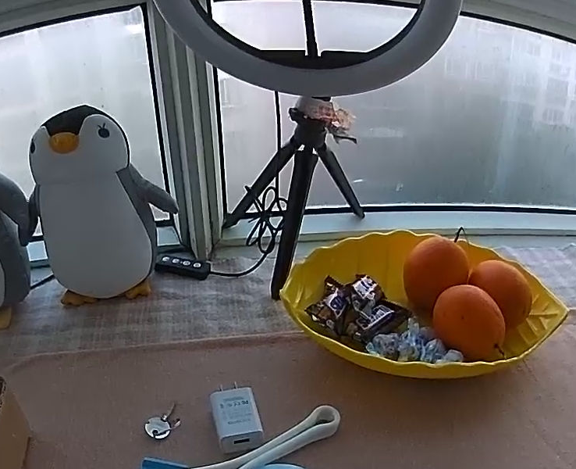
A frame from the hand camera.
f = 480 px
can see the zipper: no
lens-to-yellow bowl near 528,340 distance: 44.8 cm
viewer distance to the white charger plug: 34.8 cm
